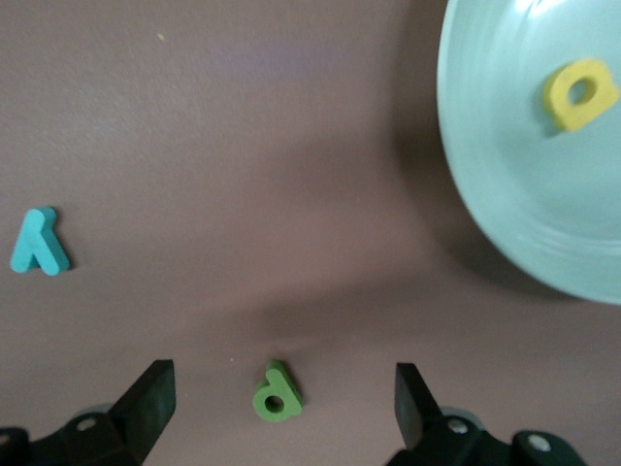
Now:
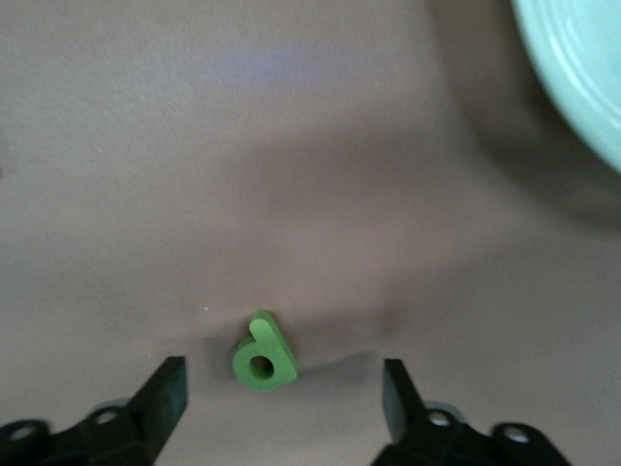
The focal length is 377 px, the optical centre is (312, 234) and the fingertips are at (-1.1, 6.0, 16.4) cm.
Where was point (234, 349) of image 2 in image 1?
[253, 390]
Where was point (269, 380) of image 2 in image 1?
[280, 412]
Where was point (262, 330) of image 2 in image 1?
[275, 376]
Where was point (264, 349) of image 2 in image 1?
[276, 390]
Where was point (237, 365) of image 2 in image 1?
[255, 403]
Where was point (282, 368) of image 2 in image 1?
[290, 404]
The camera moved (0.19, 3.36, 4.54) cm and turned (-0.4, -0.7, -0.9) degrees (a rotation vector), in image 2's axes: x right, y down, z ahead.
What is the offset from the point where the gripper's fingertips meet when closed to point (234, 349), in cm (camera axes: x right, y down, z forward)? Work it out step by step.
Match in image 1: (253, 390)
Lens distortion: small
With the camera's turn undone = (253, 390) rotated by (0.4, 0.7, 0.9) degrees = (255, 386)
Disparity in y = 386 - 349 = 37 px
Pixels from centre = 386 - 234 = 152 px
Depth = (focal length × move down - pixels from centre × move ahead) / disparity = (377 × 3.36 - 152 × 4.54) / 37 = (1266.72 - 690.08) / 37 = 576.64 / 37 = 15.6 cm
Right of the camera = (x - centre x) × depth / focal length = (234 - 312) × 15.6 / 377 = -3.2 cm
Down from the camera = (y - centre y) × depth / focal length = (349 - 234) × 15.6 / 377 = 4.8 cm
Offset = (right, down, depth) - fingertips = (-3.2, 4.8, 15.6) - (-1.1, 6.0, 16.4) = (-2.1, -1.2, -0.8) cm
Between the fingers? maybe
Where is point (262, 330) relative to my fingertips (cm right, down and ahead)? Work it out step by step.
Match in image 1: (275, 376)
Lens distortion: small
With the camera's turn undone = (275, 376) rotated by (0.4, 0.7, 0.9) degrees = (278, 372)
Disparity in y = 372 - 330 = 42 px
Pixels from centre = 372 - 234 = 138 px
Depth = (focal length × move down - pixels from centre × move ahead) / disparity = (377 × 3.36 - 138 × 4.54) / 42 = (1266.72 - 626.52) / 42 = 640.2 / 42 = 15.2 cm
Right of the camera = (x - centre x) × depth / focal length = (262 - 312) × 15.2 / 377 = -2.0 cm
Down from the camera = (y - centre y) × depth / focal length = (330 - 234) × 15.2 / 377 = 3.9 cm
Offset = (right, down, depth) - fingertips = (-2.0, 3.9, 15.2) - (-1.1, 6.0, 16.4) = (-0.9, -2.1, -1.2) cm
Between the fingers? no
